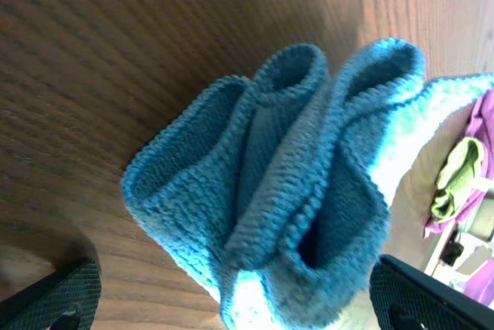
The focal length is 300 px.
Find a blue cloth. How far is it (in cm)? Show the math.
Position in the image: (240, 170)
Endpoints: (193, 278), (423, 58)
Apparent size = sqrt((423 - 193)^2 + (278 - 58)^2) = 318 px
Real size ≈ 10.5 cm
Distance = focal length * real size / apparent size = 300 * 10.5 / 318 = 9.9 cm
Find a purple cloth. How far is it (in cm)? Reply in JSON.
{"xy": [479, 129], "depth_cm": 57.0}
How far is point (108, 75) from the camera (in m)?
0.081
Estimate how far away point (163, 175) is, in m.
0.095
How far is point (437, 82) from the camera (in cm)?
9.2
